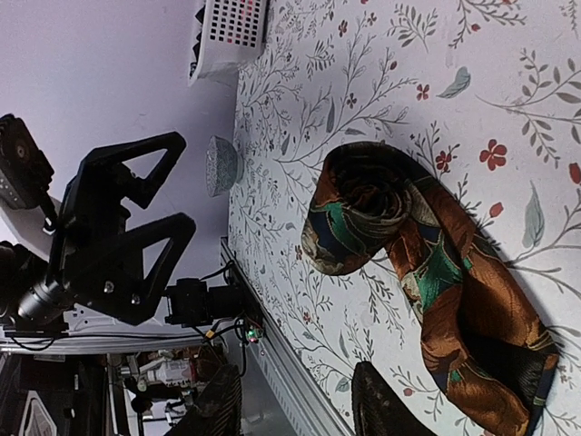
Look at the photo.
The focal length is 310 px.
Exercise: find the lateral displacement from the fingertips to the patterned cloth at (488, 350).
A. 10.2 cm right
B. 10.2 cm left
A. 10.2 cm right
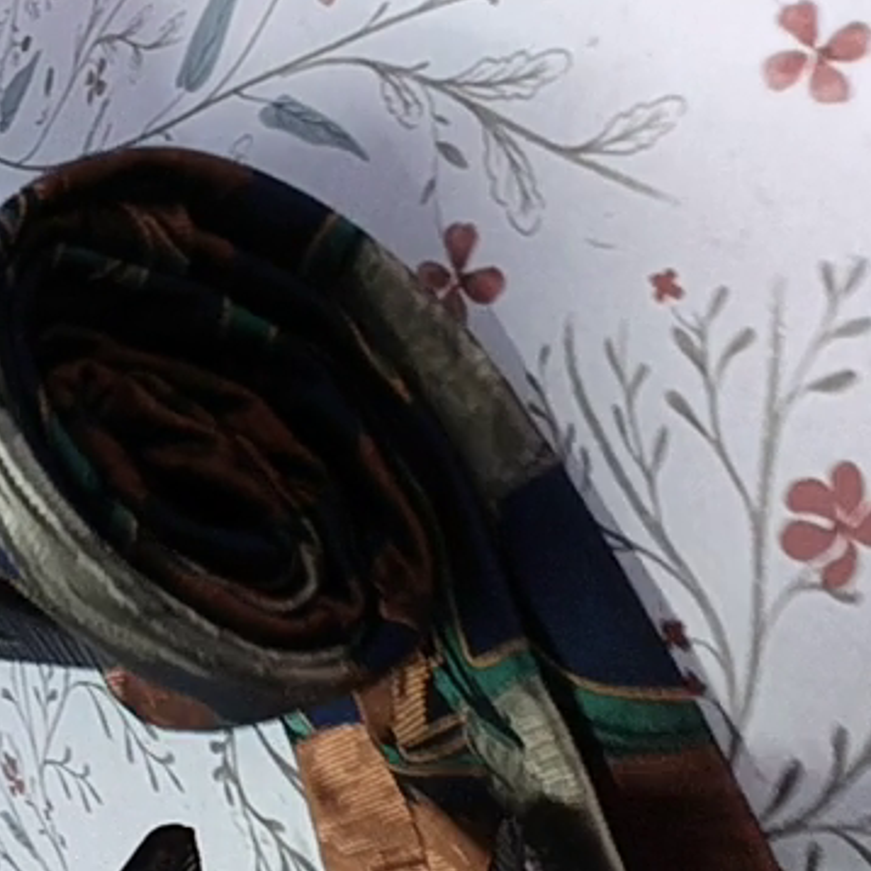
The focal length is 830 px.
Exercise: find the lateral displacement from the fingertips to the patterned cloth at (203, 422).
1.6 cm left
